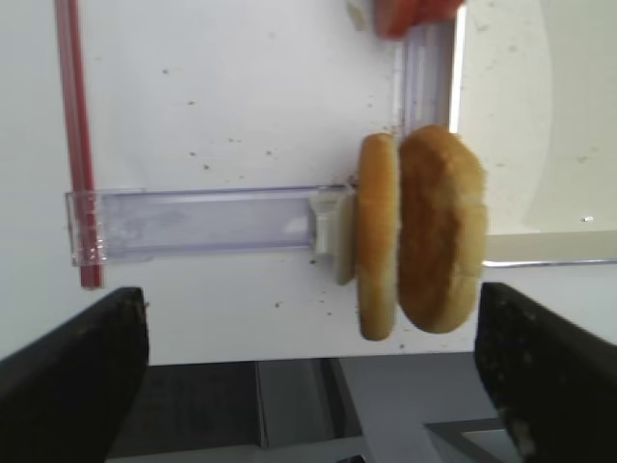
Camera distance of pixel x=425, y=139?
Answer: 19.6 centimetres
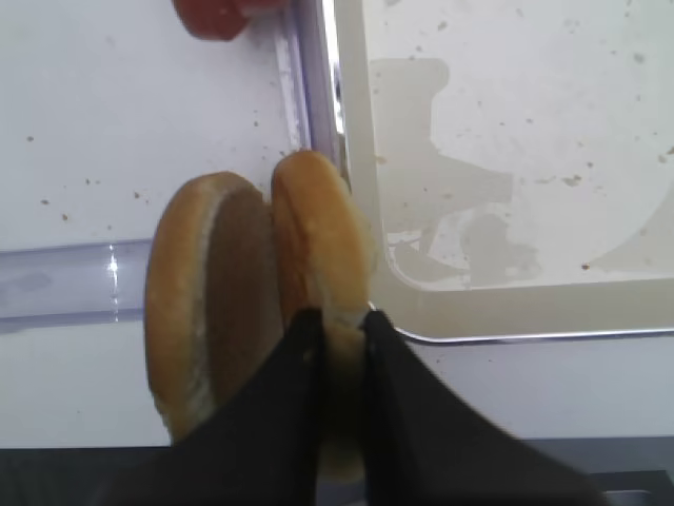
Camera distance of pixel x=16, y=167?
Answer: 20.9 centimetres
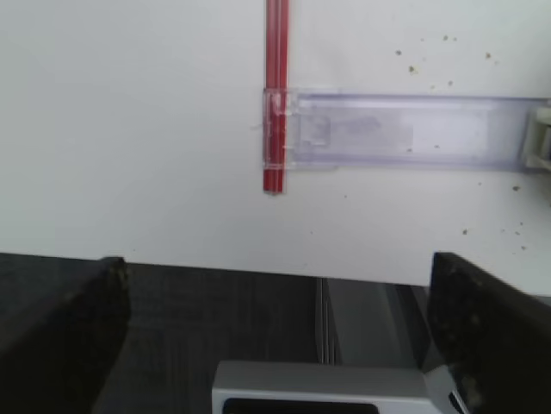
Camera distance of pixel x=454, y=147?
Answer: 20.4 centimetres
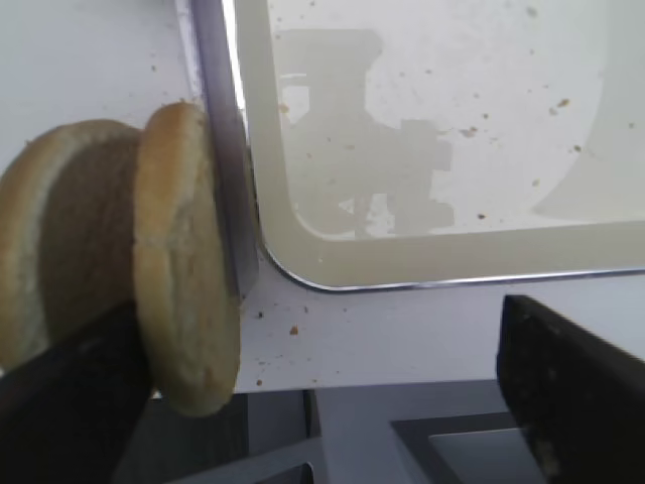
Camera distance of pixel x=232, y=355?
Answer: 14.8 centimetres
